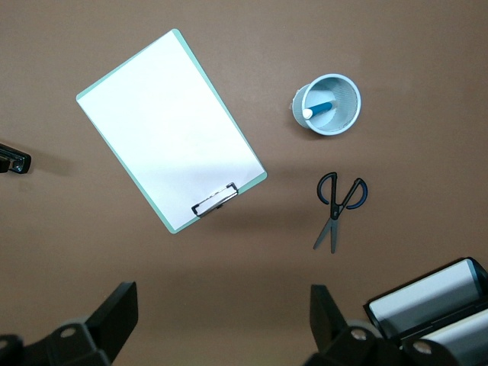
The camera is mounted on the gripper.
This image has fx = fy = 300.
Operator: What horizontal-and-vertical displacement aligns the gripper with the blue marker?
Robot: Right 10.7cm, then up 13.3cm.
Operator: How far forward of the tool tip is the clipboard at <156, 110>, along the tool axis?
Robot: 38.9cm.
Operator: My hand camera: how far up or down to the clipboard at <156, 110> from my aim?
Robot: Up 15.0cm.
Operator: How far ahead of your fingertips is the blue marker, counting only the way the gripper faces?
Robot: 28.6cm.
Operator: Checking alignment with the clipboard at <156, 110>: does the arm go left or right?
Robot: Left.
